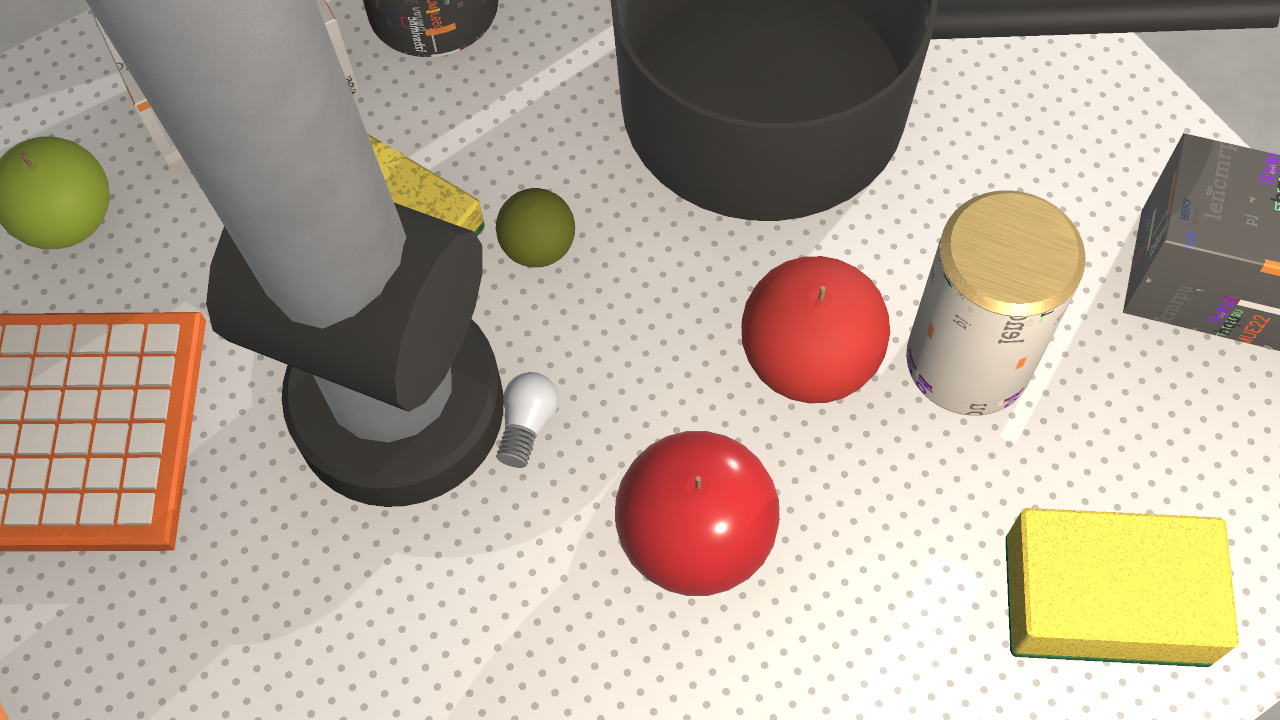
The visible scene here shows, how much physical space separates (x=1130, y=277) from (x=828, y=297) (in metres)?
0.188

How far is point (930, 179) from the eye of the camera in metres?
0.852

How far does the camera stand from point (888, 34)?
2.880ft

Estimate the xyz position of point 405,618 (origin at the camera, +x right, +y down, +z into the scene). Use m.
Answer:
(-0.116, 0.128, 0.751)

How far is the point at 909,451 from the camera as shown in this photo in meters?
0.783

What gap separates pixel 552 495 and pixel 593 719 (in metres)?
0.116

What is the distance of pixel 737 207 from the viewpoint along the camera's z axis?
833mm

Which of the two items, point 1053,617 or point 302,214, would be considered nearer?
point 302,214

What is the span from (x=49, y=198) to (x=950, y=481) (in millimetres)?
492

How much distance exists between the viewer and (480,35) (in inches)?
35.10

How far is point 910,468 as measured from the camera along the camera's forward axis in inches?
30.66

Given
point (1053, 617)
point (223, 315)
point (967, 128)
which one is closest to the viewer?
point (223, 315)

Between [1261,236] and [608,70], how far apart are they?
37.0 centimetres

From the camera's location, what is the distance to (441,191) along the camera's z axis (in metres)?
0.822

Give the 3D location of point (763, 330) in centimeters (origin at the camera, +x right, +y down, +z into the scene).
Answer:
(6.1, -1.5, 75.0)

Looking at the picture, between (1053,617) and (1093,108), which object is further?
(1093,108)

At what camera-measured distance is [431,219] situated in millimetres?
661
